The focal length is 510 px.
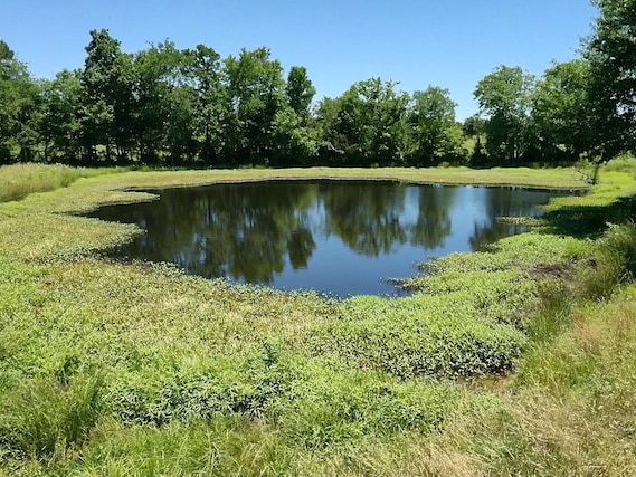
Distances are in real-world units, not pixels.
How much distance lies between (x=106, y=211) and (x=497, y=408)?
86.0ft

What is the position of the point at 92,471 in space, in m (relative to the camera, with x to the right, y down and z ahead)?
(-2.30, 2.38, 5.27)

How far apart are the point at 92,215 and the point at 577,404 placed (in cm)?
2607

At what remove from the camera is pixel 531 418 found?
509cm

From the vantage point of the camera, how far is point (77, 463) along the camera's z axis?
5657 mm

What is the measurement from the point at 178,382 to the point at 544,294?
286 inches

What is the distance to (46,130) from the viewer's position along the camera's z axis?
190ft

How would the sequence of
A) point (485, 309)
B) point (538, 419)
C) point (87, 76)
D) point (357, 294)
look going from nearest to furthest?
point (538, 419) → point (485, 309) → point (357, 294) → point (87, 76)

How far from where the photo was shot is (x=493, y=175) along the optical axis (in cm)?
5156

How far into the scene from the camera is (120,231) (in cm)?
2199

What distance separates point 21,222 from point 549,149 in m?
60.8

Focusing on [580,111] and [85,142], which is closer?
[580,111]

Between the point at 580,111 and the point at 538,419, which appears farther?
the point at 580,111

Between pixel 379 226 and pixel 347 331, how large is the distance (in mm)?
15279

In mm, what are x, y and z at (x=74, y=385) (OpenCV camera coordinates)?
(-3168, 1921, 6743)

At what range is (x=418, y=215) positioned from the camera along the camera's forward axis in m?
28.2

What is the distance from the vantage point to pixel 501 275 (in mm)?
13913

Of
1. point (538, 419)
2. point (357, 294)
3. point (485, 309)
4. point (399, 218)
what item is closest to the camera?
point (538, 419)

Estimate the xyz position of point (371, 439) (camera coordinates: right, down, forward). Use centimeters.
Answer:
(63, 234, 592)

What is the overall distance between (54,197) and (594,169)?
1666 inches

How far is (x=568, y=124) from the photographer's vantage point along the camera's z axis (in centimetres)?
2328

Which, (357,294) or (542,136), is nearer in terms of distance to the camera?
(357,294)

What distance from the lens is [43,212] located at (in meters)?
25.4
